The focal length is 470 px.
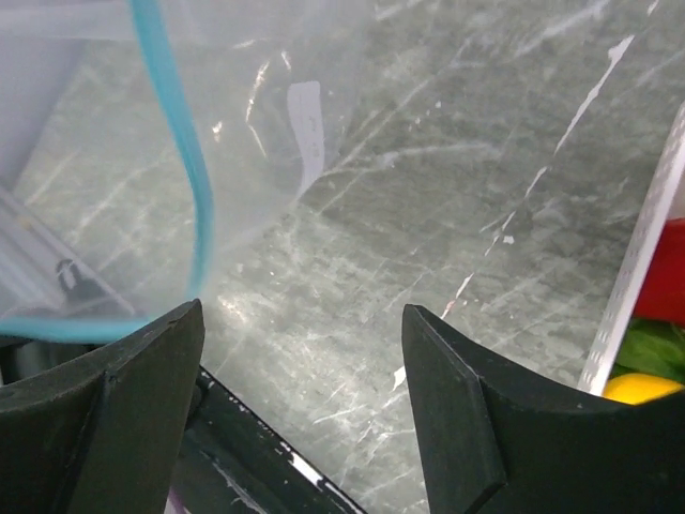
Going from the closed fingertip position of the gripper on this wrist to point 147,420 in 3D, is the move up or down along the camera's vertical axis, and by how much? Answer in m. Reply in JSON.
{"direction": "down", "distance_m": 0.018}

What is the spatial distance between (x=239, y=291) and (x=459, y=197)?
220 millimetres

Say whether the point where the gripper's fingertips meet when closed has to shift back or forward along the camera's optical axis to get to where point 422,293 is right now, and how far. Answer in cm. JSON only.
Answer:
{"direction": "forward", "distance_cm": 24.3}

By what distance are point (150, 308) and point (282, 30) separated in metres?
0.310

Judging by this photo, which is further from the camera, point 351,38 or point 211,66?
point 211,66

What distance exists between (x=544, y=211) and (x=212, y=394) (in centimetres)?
33.8

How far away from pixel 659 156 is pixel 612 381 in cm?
17.0

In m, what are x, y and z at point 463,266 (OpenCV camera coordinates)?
(0.098, 0.007, 0.383)

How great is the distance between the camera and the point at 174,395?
0.120 meters

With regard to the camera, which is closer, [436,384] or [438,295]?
[436,384]

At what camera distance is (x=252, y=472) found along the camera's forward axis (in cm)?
42.6

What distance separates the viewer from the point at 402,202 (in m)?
0.401

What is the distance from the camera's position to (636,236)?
318mm

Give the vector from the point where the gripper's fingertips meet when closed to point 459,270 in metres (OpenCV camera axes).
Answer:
(0.108, -0.007, 0.235)

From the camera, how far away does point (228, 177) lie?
45.6 centimetres

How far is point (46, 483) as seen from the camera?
6.3cm

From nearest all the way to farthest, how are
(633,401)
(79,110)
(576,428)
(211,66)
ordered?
1. (576,428)
2. (633,401)
3. (211,66)
4. (79,110)

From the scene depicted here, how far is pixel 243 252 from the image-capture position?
1.462ft

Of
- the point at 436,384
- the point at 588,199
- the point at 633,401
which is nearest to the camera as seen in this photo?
the point at 436,384

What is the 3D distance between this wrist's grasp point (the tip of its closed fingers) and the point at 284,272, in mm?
285

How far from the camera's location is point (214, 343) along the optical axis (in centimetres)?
44.9

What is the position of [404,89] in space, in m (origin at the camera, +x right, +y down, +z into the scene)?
(0.053, -0.146, 0.407)

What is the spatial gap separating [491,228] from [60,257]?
467 millimetres

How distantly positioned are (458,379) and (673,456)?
4.9cm

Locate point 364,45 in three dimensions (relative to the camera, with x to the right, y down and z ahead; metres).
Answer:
(0.020, -0.192, 0.421)

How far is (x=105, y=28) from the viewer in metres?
0.519

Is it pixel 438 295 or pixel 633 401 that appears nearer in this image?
pixel 633 401
